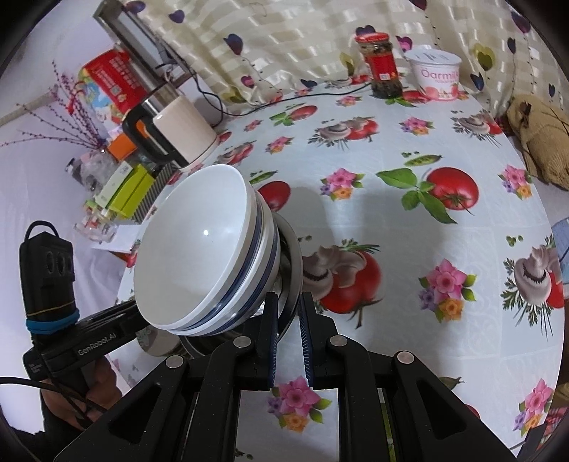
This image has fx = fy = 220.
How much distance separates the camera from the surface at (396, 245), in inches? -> 7.6 in
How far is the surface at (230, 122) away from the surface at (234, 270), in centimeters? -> 63.8 cm
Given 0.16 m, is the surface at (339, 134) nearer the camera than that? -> nope
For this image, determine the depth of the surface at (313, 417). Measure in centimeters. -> 14.5 cm
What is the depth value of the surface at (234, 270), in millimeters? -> 101 mm
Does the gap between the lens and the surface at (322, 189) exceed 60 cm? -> nope
